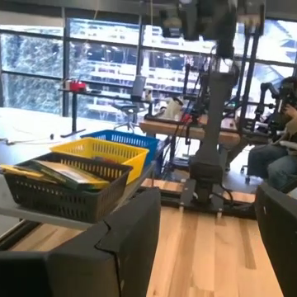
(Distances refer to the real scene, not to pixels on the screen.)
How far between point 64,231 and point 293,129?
6.816ft

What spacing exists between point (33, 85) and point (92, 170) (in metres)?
4.91

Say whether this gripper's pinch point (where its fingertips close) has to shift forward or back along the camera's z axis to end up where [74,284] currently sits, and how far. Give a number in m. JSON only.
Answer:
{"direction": "back", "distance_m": 0.065}

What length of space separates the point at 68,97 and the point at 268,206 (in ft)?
16.17

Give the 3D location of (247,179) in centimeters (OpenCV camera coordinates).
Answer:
(117.4, 36.5, 302.5)

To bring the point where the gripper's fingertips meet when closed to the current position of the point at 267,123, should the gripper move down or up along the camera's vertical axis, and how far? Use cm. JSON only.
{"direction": "up", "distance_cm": 26.7}

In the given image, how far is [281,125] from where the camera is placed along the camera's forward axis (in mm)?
2284

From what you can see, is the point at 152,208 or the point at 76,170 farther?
the point at 76,170

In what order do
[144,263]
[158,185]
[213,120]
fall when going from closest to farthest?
[144,263], [213,120], [158,185]

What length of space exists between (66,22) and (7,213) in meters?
4.81

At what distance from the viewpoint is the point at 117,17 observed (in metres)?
4.36

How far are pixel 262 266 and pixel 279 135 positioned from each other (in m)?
2.06

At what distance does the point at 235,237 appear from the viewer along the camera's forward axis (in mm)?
632

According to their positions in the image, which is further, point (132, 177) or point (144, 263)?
point (132, 177)

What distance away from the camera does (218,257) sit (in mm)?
553

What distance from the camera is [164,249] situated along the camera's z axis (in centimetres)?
57.6

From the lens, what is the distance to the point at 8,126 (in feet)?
14.77

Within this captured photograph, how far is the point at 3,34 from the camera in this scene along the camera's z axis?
484.3 cm

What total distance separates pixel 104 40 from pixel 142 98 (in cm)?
126.2

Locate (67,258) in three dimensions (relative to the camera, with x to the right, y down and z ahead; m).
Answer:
(-0.011, 0.016, 0.040)

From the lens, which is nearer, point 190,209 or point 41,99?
point 190,209

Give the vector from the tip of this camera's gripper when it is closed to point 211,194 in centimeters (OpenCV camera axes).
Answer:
(15.6, 11.2, 64.6)

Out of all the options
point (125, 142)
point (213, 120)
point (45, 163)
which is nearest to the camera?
point (45, 163)

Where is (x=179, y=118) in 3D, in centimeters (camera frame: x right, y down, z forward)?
(26.2, -25.1, 222.0)

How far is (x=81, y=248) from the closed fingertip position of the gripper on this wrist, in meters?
0.06

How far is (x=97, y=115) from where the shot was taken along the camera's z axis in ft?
14.85

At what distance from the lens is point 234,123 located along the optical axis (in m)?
2.30
